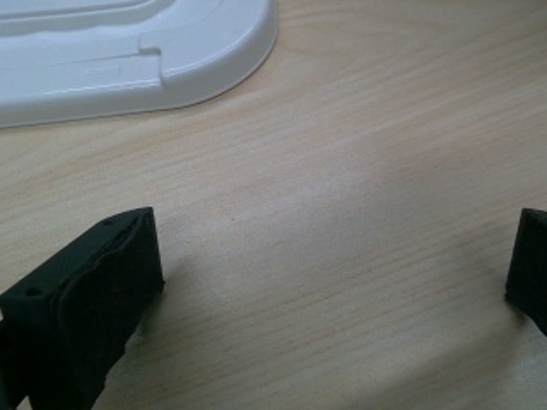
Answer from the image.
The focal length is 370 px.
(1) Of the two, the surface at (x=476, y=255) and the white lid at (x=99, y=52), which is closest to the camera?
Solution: the surface at (x=476, y=255)
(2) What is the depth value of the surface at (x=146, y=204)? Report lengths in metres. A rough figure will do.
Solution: 0.12 m
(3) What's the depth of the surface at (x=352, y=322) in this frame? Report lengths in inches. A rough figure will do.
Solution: 4 in
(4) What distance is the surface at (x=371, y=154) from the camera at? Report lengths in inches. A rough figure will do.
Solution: 5 in
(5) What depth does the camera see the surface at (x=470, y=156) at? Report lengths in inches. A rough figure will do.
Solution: 5 in
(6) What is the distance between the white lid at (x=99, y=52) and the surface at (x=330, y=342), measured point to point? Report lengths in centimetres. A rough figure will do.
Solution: 12 cm
